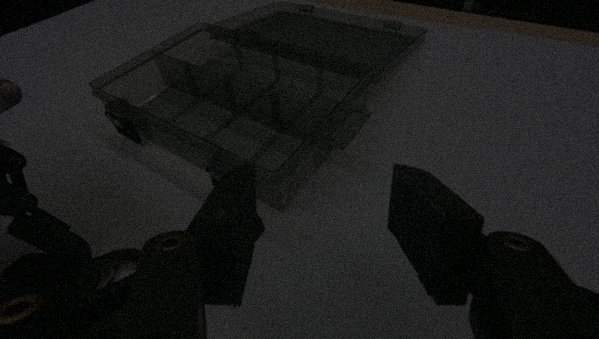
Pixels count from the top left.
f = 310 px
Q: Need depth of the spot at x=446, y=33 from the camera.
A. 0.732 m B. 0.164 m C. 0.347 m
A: C.
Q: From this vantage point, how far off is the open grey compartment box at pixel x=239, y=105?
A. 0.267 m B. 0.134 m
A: A.
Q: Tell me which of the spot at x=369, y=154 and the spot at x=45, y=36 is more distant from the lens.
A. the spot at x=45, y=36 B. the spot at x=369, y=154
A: A.
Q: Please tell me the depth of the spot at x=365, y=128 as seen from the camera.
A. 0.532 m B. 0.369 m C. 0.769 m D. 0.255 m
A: D.
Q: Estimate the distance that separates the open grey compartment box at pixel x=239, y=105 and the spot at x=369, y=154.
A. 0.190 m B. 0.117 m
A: B.
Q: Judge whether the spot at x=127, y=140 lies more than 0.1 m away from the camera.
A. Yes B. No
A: A.
